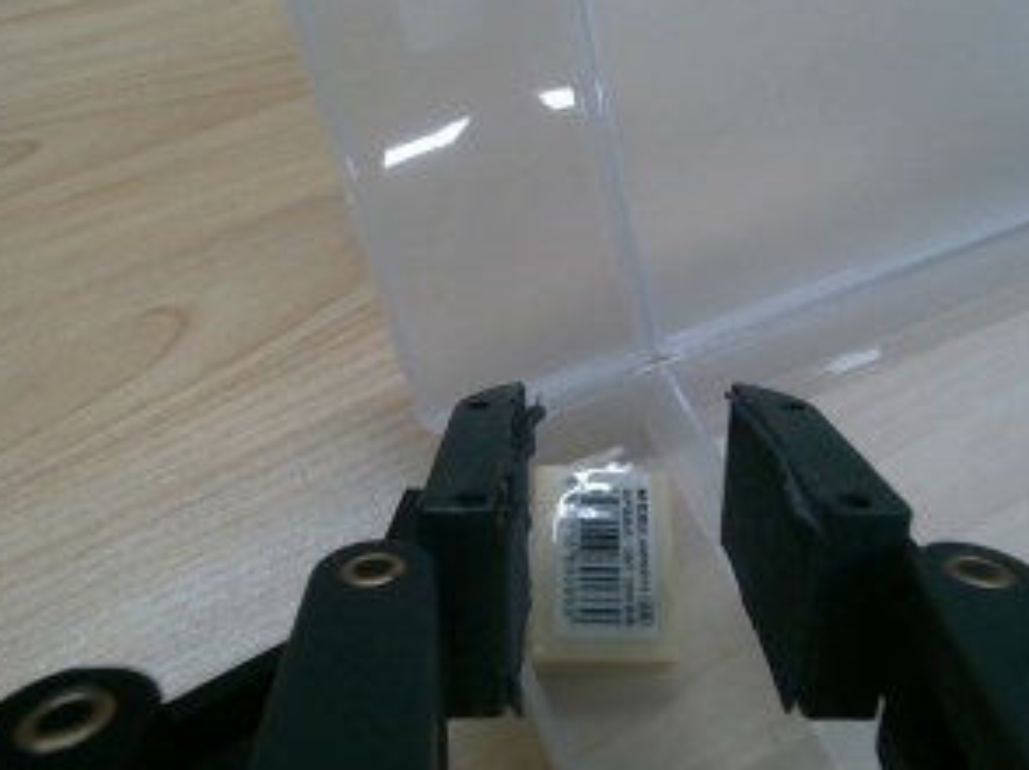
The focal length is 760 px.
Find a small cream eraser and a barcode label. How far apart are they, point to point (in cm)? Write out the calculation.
Small cream eraser: at (600, 621), depth ≈ 11.9 cm
Barcode label: at (600, 519), depth ≈ 11.6 cm
Difference in the image plane ≈ 1.6 cm
Depth difference = 11.9 - 11.6 = 0.3 cm
Straight-line distance = √(difference in the image plane² + depth difference²) = √(1.6² + 0.3²) = 1.6 cm
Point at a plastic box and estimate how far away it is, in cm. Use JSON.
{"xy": [904, 204], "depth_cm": 14.8}
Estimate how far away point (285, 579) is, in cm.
13.1
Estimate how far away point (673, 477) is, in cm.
14.3
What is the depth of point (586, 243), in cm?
12.4
